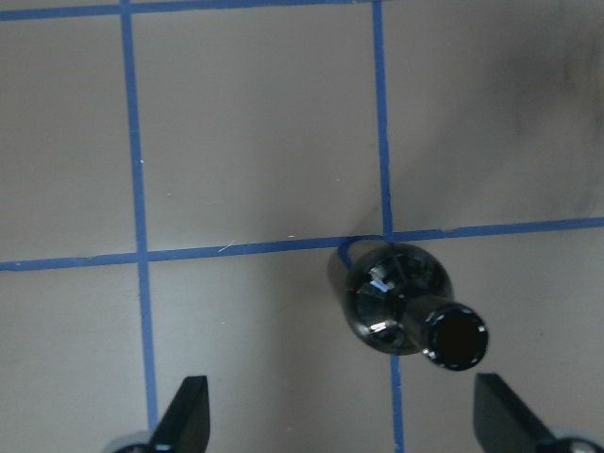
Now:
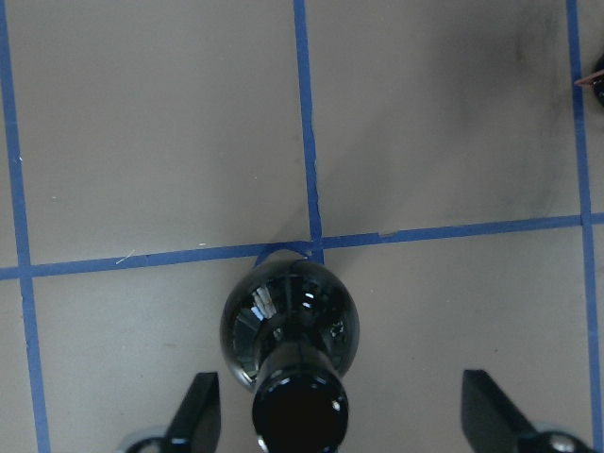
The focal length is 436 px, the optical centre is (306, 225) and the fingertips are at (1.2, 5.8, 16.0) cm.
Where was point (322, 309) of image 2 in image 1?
[427, 278]
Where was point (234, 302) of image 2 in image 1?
[354, 279]
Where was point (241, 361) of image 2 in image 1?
[365, 320]
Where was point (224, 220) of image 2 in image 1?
[310, 216]
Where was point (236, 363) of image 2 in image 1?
[359, 322]
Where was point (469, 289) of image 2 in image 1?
[519, 279]
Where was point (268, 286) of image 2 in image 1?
[381, 265]
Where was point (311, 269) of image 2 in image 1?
[411, 249]
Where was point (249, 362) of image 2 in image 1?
[379, 318]
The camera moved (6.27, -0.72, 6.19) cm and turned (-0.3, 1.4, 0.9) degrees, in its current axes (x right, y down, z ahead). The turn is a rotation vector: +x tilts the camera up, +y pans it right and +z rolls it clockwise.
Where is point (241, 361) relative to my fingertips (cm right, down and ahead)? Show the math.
Same point in image 1: (365, 320)
Lens distortion: small
Without the rotation = (365, 320) rotated by (0.3, -1.4, -0.9) degrees = (356, 316)
Disparity in x = 356 - 241 = 115 px
Pixels from centre = 356 - 306 = 50 px
Depth = (focal length * move right - pixels from centre * move ahead) / disparity = (436 * 6.27 - 50 * 6.19) / 115 = (2733.72 - 309.5) / 115 = 2424.22 / 115 = 21.1 cm
Right of the camera = (x - centre x) * depth / focal length = (241 - 306) * 21.1 / 436 = -3.1 cm
Down from the camera = (y - centre y) * depth / focal length = (361 - 225) * 21.1 / 436 = 6.6 cm
From the fingertips = (right, down, depth) - fingertips = (-3.1, 6.6, 21.1) - (1.2, 5.8, 16.0) = (-4.3, 0.8, 5.1) cm
If I closed now, would that point be between the fingertips? no
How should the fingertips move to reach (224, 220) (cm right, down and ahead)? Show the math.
Same point in image 1: (310, 216)
Lens distortion: small
Without the rotation = (310, 216) rotated by (0.3, -1.4, -0.9) degrees = (299, 214)
Disparity in x = 299 - 224 = 75 px
Pixels from centre = 299 - 306 = -7 px
Depth = (focal length * move right - pixels from centre * move ahead) / disparity = (436 * 6.27 - (-7) * 6.19) / 75 = (2733.72 - (-43.33)) / 75 = 2777.05 / 75 = 37.0 cm
Right of the camera = (x - centre x) * depth / focal length = (224 - 306) * 37.0 / 436 = -7.0 cm
Down from the camera = (y - centre y) * depth / focal length = (220 - 225) * 37.0 / 436 = -0.4 cm
From the fingertips = (right, down, depth) - fingertips = (-7.0, -0.4, 37.0) - (1.2, 5.8, 16.0) = (-8.2, -6.2, 21.0) cm
If I closed now, would that point be between the fingertips? no
